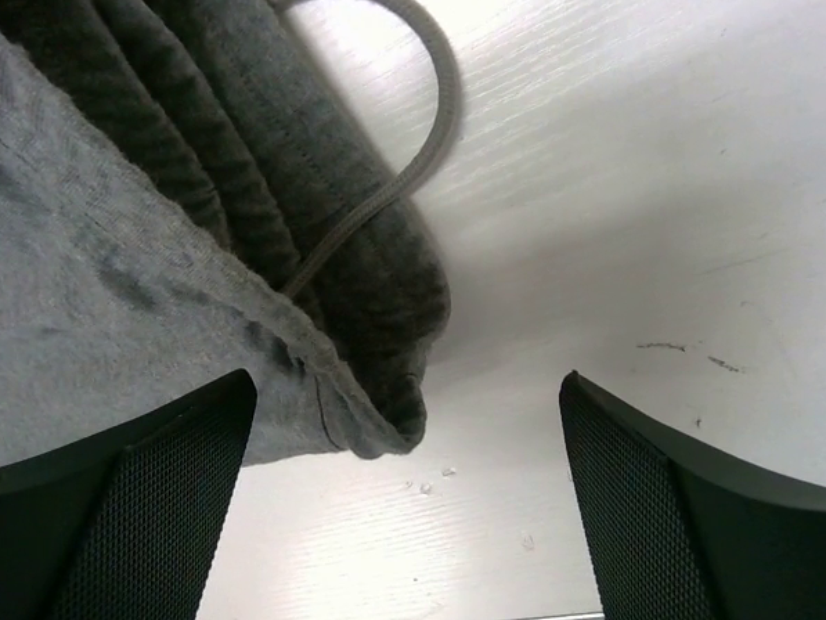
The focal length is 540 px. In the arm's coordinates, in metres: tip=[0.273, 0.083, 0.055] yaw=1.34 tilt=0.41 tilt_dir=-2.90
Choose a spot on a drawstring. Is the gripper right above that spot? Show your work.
Drawstring: pixel (324, 249)
Where the gripper would land: (433, 312)
Gap right in the image: about -0.037 m
Gap up in the image: about 0.021 m
Image right, in the arm's axes = (cos(yaw), sin(yaw)) = (cos(1.34), sin(1.34)) = (0.229, 0.973)
Image up, in the arm's axes = (-sin(yaw), cos(yaw)) = (-0.973, 0.229)
Move = gap right * image right + gap up * image up = -0.037 * (0.229, 0.973) + 0.021 * (-0.973, 0.229) = (-0.029, -0.031) m
Target = tip + move = (0.273, 0.083) + (-0.029, -0.031) = (0.244, 0.052) m
Length of the move = sqrt((-0.029)^2 + (-0.031)^2) = 0.042 m
Lined up (within 0.02 m)? 0.042 >= 0.02, so no
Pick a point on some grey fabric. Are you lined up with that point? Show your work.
Grey fabric: pixel (118, 307)
Where the gripper would land: (433, 312)
Gap right in the image: about -0.115 m
Gap up in the image: about -0.004 m
Image right, in the arm's axes = (cos(yaw), sin(yaw)) = (cos(1.34), sin(1.34)) = (0.229, 0.973)
Image up, in the arm's axes = (-sin(yaw), cos(yaw)) = (-0.973, 0.229)
Move = gap right * image right + gap up * image up = -0.115 * (0.229, 0.973) + (-0.004) * (-0.973, 0.229) = (-0.022, -0.113) m
Target = tip + move = (0.273, 0.083) + (-0.022, -0.113) = (0.251, -0.030) m
Length of the move = sqrt((-0.022)^2 + (-0.113)^2) = 0.115 m
Lined up (within 0.02 m)? 0.115 >= 0.02, so no
